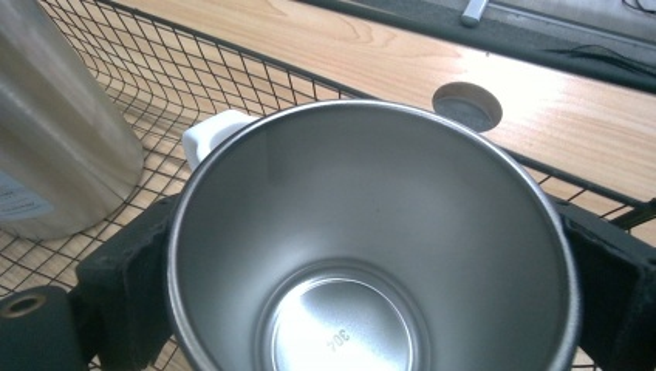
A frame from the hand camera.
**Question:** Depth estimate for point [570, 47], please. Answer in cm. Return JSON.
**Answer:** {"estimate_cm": 128.1}

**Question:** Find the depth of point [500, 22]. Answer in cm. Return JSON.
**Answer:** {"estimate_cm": 135.2}

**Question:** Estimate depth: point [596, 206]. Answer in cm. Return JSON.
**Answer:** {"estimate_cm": 20.2}

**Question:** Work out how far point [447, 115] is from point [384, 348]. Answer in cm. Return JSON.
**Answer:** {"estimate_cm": 18.9}

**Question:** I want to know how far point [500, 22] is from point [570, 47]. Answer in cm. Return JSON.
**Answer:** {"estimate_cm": 27.4}

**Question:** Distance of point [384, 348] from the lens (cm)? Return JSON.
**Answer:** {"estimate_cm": 10.2}

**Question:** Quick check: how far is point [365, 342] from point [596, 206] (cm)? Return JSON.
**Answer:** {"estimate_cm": 18.4}

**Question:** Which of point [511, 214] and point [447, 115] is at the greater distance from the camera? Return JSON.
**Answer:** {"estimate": "point [447, 115]"}

